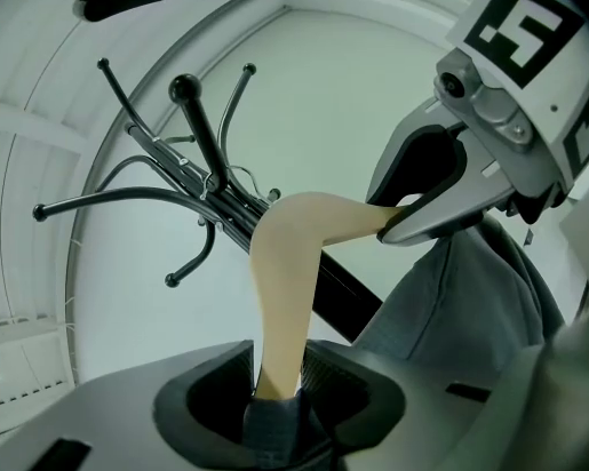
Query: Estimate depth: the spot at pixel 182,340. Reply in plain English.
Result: The spot at pixel 182,340 has a depth from the camera of 52.9 cm.
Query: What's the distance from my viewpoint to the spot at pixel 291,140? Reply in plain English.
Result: The camera sees the spot at pixel 291,140 at a depth of 70.8 cm.
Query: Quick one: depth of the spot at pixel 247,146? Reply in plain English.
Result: The estimated depth of the spot at pixel 247,146 from the camera is 74.4 cm.
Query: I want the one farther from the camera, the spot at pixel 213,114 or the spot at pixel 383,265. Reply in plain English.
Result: Ranking the spot at pixel 213,114 and the spot at pixel 383,265 by depth, the farther comes out as the spot at pixel 213,114.
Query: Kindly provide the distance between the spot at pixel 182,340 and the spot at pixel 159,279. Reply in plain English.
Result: Between the spot at pixel 182,340 and the spot at pixel 159,279, the distance is 27.3 cm.
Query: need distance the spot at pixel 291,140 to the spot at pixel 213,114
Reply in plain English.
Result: A string stretched from the spot at pixel 291,140 to the spot at pixel 213,114 would measure 52.5 cm.
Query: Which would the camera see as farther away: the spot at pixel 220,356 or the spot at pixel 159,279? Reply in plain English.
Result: Comparing the spot at pixel 159,279 and the spot at pixel 220,356, the more distant object is the spot at pixel 159,279.
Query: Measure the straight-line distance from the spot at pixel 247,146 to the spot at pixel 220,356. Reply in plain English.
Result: Straight-line distance, the spot at pixel 247,146 to the spot at pixel 220,356: 84.4 cm.
